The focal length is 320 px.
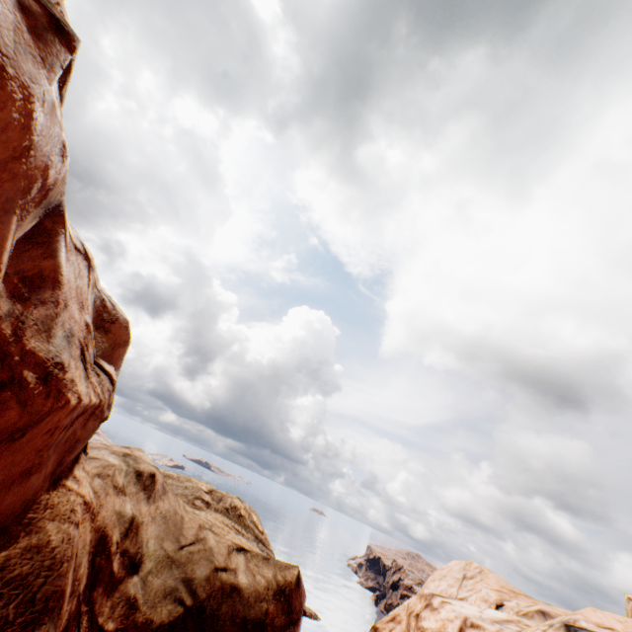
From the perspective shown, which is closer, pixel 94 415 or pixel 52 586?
pixel 52 586

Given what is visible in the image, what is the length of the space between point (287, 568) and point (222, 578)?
2071 mm

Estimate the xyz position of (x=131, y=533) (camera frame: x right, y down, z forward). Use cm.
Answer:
(-399, 472, 684)

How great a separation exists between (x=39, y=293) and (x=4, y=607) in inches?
143

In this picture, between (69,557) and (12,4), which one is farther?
(69,557)

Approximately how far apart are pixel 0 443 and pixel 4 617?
189 cm

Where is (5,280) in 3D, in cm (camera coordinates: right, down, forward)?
(-358, -40, 364)

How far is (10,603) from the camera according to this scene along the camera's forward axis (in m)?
3.56

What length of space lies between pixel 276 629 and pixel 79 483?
5.33m

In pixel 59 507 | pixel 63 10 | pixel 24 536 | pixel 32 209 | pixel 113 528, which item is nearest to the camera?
pixel 32 209

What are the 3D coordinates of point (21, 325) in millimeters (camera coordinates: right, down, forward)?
(-3607, 115, 3867)

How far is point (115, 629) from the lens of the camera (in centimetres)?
542

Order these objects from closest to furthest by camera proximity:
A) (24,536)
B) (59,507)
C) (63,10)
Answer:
(24,536) < (59,507) < (63,10)

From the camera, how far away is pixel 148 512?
26.9 ft

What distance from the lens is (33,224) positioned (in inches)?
158

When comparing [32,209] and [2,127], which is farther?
[32,209]

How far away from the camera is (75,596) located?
482cm

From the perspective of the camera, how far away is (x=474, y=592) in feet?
167

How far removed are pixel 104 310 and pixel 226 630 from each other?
7575 mm

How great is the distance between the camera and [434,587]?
190ft

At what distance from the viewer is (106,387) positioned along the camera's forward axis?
6.74 meters

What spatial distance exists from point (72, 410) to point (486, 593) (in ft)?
204

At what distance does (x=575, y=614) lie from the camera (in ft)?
58.3
